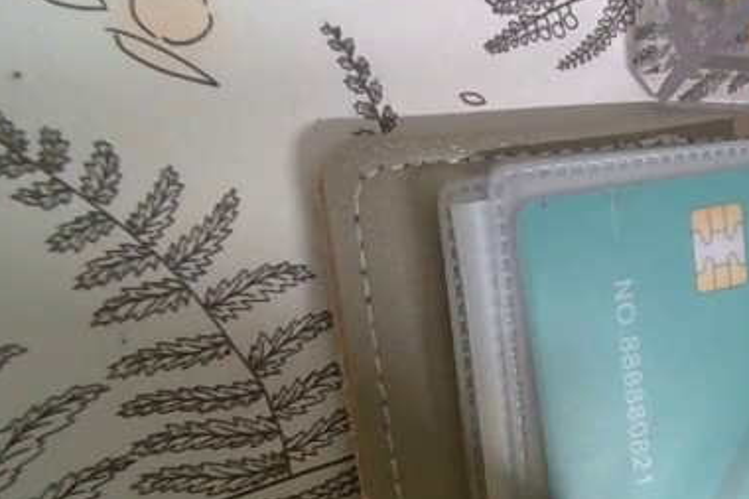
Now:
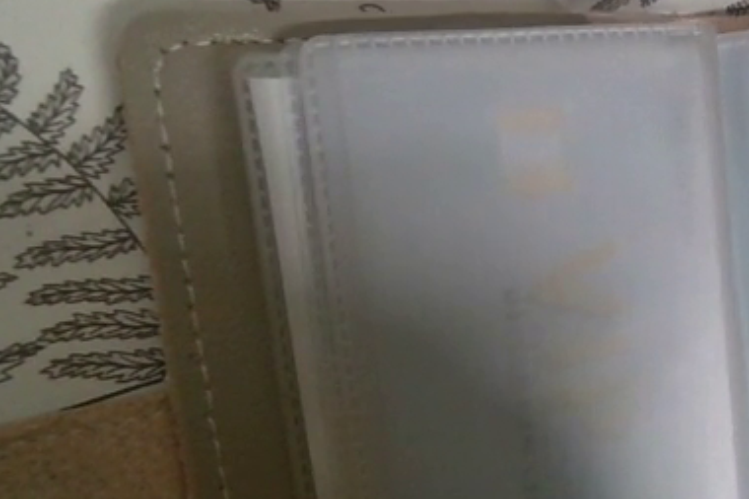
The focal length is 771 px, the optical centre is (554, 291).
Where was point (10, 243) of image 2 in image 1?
[105, 352]
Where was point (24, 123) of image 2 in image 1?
[123, 224]
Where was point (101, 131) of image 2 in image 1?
[200, 231]
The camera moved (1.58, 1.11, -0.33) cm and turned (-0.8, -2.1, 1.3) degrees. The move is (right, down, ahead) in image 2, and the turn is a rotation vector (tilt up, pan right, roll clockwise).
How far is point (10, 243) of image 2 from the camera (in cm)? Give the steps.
In image 1: (105, 352)
Lens distortion: too large to triangulate
Depth ~ 8.0 cm
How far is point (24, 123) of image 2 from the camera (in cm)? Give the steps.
In image 1: (123, 224)
Lens distortion: too large to triangulate
Depth ~ 8.0 cm
